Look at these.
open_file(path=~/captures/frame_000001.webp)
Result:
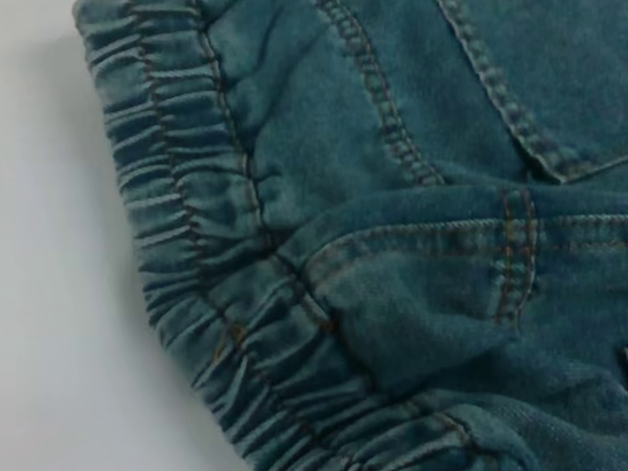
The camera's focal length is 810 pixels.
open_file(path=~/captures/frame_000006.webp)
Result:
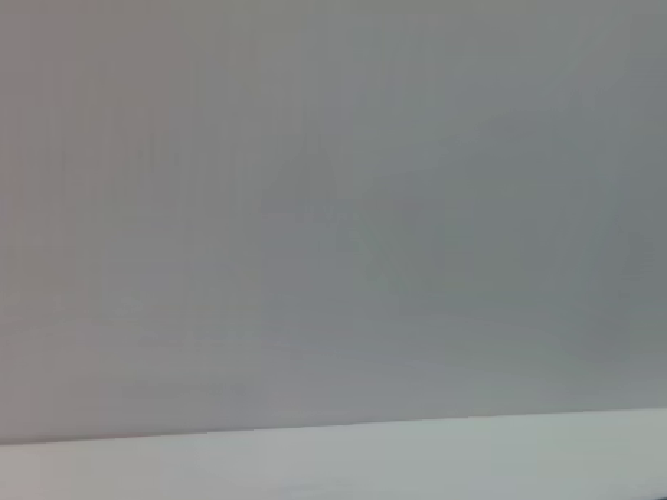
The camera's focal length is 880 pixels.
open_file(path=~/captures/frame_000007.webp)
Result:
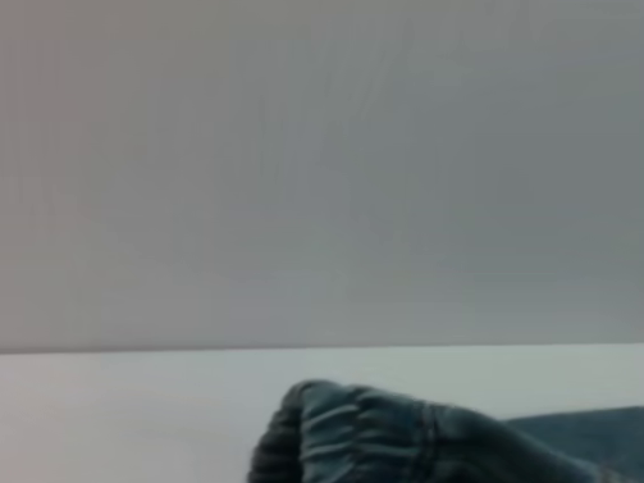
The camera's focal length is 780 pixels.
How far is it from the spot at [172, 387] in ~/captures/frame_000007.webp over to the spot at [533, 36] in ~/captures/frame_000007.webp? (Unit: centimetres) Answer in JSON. {"result_cm": 21.1}
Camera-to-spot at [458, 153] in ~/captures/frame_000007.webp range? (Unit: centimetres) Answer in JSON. {"result_cm": 33.5}
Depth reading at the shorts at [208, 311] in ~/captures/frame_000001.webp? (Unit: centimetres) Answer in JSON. {"result_cm": 25.6}
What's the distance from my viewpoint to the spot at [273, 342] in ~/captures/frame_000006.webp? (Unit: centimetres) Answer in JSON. {"result_cm": 39.7}
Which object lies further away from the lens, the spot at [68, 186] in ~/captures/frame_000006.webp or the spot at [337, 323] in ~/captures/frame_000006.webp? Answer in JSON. {"result": "spot at [337, 323] in ~/captures/frame_000006.webp"}
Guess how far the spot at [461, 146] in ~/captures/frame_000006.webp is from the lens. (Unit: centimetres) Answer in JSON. {"result_cm": 36.3}
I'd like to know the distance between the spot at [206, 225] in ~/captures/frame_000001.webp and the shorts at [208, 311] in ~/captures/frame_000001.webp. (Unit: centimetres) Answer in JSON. {"result_cm": 3.0}
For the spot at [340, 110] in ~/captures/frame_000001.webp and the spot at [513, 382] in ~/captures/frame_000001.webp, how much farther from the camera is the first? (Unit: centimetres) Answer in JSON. {"result_cm": 3.9}
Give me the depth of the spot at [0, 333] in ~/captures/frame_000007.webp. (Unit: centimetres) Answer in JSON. {"result_cm": 35.0}
